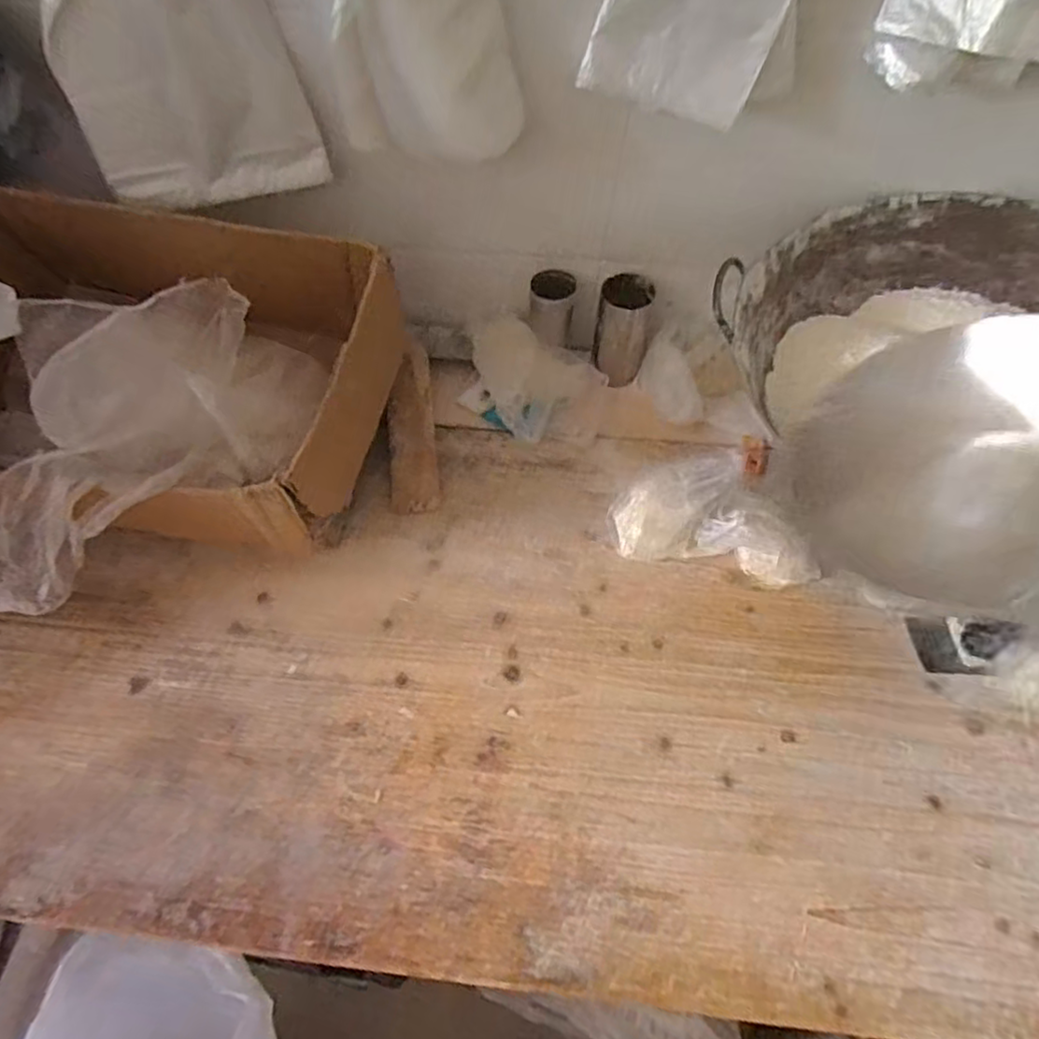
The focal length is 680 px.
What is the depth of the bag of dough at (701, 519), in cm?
83.8
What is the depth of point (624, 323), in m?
0.93
